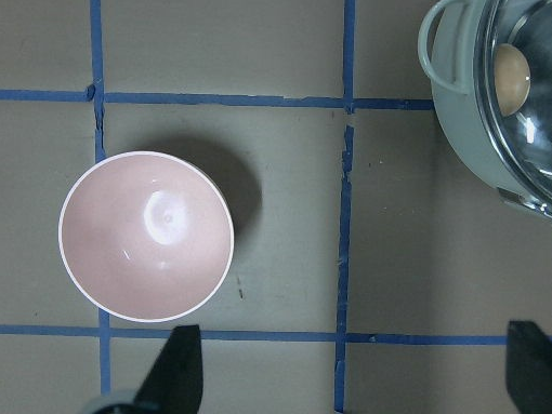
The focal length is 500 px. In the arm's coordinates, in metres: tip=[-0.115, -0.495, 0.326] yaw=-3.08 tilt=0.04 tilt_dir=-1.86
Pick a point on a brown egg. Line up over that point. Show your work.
Brown egg: pixel (511, 68)
Where the gripper would land: (322, 189)
Offset right in the picture ≈ 0.151 m
Offset up in the picture ≈ 0.105 m
Picture right, in the arm's axes = (cos(yaw), sin(yaw)) = (cos(-3.08), sin(-3.08)) = (-0.998, -0.062)
Picture up, in the arm's axes = (-sin(yaw), cos(yaw)) = (0.062, -0.998)
Move = offset right · picture right + offset up · picture up = 0.151 · (-0.998, -0.062) + 0.105 · (0.062, -0.998) = (-0.144, -0.114) m
Target = tip + move = (-0.115, -0.495) + (-0.144, -0.114) = (-0.259, -0.609) m
Distance to move = √((-0.144)² + (-0.114)²) = 0.184 m
Lined up before the move (within 0.02 m)? 0.184 ≥ 0.02, so no
